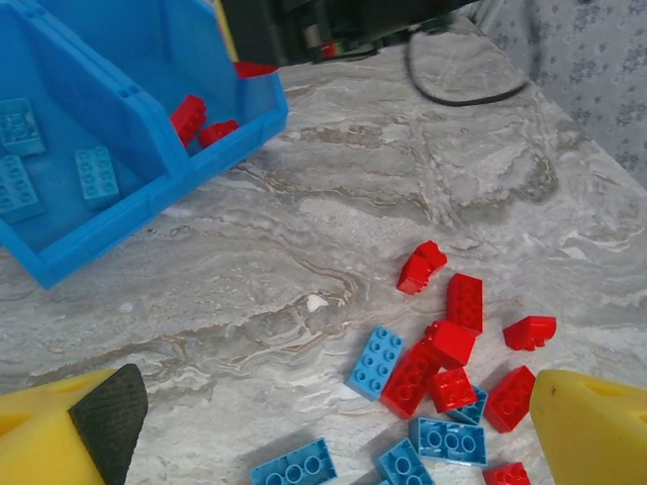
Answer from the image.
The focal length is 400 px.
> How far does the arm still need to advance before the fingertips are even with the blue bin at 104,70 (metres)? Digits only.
0.319
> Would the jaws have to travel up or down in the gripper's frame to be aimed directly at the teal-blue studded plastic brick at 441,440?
down
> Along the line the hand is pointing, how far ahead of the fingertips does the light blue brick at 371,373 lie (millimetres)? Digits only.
209
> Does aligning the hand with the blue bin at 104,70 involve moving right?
no
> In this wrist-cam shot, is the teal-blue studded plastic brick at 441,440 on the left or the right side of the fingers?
right
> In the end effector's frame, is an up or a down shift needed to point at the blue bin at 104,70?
up
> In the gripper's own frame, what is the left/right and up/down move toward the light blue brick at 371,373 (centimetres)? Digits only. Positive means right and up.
[+3.6, -19.4]
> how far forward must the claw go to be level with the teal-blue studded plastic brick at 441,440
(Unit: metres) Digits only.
0.168
